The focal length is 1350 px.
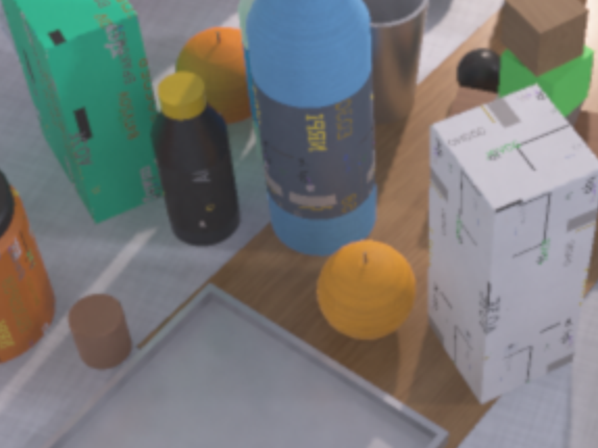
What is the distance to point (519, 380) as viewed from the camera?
869mm

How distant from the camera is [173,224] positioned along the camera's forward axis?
96.4 cm

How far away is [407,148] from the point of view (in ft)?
3.323

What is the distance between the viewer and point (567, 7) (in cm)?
87.5
